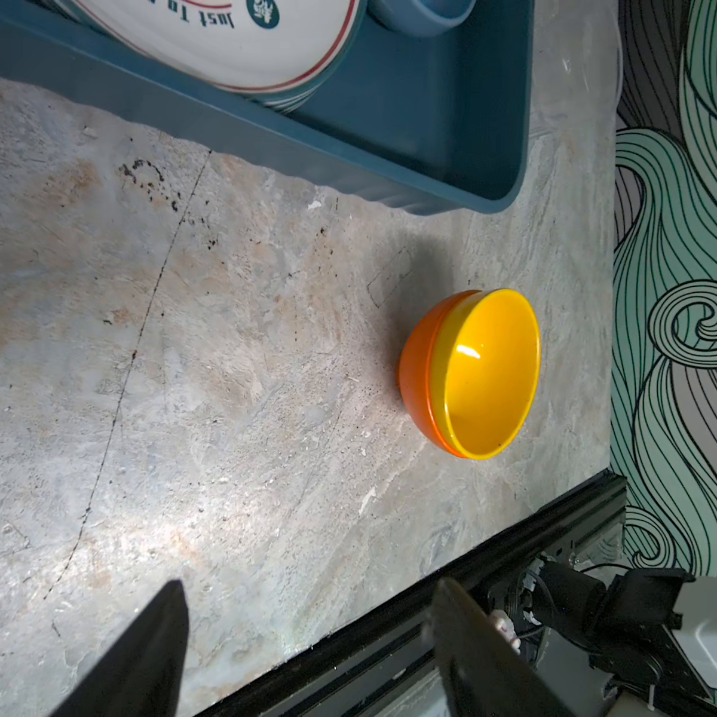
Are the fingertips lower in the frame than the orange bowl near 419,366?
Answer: Yes.
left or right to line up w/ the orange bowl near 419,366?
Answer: right
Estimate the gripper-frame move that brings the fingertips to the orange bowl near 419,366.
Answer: Right: 0.075 metres, down: 0.031 metres, forward: 0.178 metres.
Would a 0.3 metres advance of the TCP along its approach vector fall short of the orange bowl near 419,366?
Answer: No.
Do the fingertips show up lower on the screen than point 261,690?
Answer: No.
